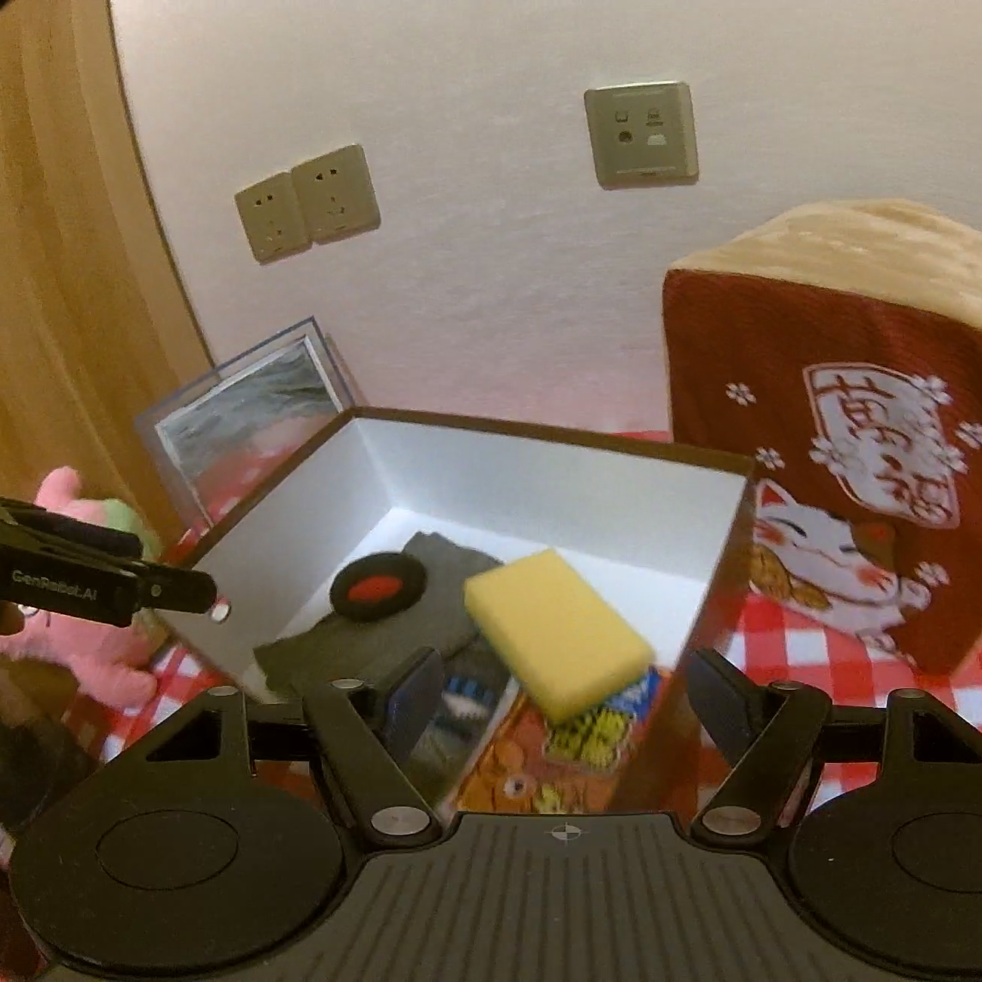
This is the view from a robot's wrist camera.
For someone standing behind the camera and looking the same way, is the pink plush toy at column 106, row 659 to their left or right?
Left.
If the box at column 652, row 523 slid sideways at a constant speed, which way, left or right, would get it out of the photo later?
Left.
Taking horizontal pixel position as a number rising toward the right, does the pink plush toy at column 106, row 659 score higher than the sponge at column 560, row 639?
No.
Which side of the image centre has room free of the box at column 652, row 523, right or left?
Left.
